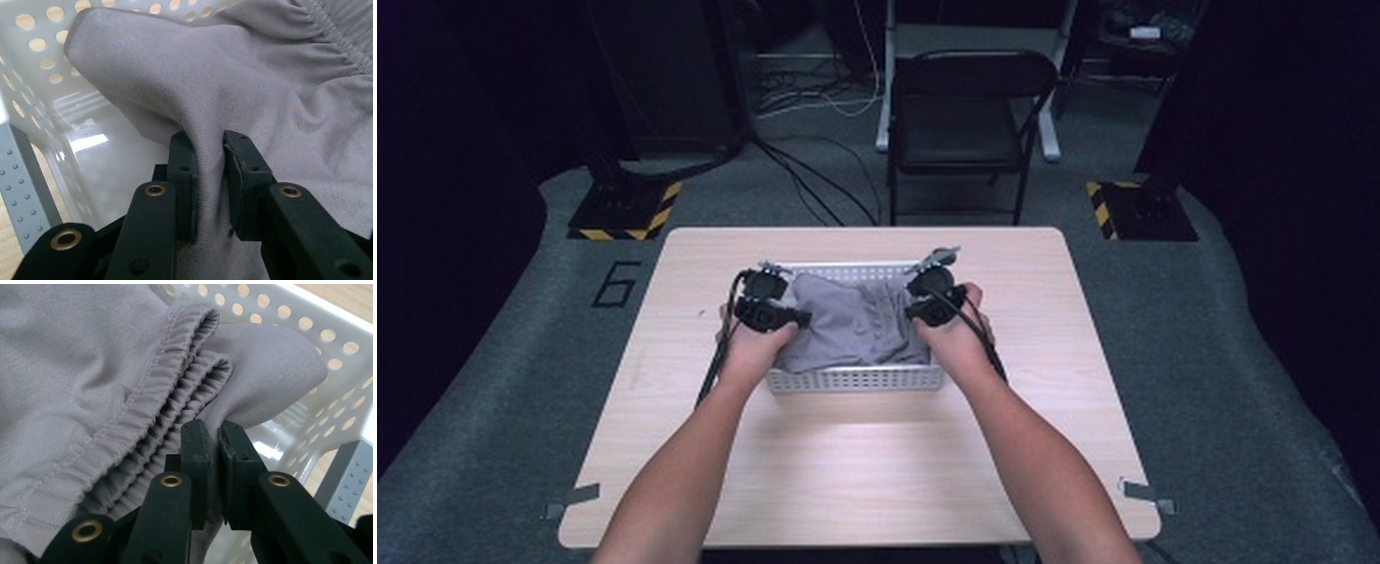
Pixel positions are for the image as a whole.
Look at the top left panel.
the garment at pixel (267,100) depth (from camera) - 6.2 inches
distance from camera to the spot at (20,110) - 4.5 inches
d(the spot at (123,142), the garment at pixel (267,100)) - 4.1 inches
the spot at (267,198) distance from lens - 2.7 inches
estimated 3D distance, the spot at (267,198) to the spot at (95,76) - 3.1 inches
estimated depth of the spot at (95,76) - 4.0 inches
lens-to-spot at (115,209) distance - 6.6 inches
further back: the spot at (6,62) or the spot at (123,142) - The spot at (123,142)
